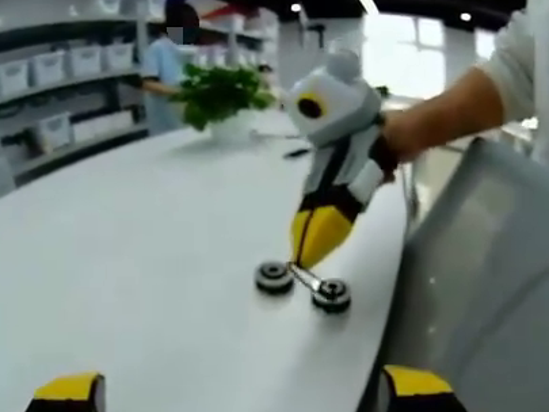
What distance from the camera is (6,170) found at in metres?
0.828

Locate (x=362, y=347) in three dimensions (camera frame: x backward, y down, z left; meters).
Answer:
(-0.230, 0.124, -0.083)

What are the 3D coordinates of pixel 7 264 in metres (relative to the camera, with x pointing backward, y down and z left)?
(-0.327, 0.086, 0.453)

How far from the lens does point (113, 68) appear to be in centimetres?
192.9

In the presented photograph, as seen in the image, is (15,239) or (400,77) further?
(400,77)

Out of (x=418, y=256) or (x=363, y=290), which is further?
(x=418, y=256)

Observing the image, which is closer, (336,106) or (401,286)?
(336,106)

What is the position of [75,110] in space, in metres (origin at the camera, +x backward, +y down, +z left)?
(-2.196, -1.001, 1.865)

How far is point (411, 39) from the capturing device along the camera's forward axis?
4.095 meters

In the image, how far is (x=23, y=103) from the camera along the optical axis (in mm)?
1689

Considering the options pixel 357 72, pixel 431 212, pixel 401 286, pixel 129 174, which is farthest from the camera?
pixel 129 174

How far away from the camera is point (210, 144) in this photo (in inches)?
41.03

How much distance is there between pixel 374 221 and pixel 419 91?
5029mm

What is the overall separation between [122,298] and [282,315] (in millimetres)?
180

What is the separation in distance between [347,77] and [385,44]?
5.383m

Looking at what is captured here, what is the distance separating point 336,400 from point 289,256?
7.99 inches

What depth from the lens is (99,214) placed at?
0.495m

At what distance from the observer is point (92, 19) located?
163.4 cm

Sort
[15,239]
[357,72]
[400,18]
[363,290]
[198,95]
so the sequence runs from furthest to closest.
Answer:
[400,18]
[198,95]
[15,239]
[363,290]
[357,72]

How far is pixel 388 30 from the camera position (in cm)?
423.1

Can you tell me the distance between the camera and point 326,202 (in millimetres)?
220

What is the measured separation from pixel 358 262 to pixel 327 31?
564.3 centimetres

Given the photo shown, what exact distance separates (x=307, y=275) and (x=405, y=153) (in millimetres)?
176
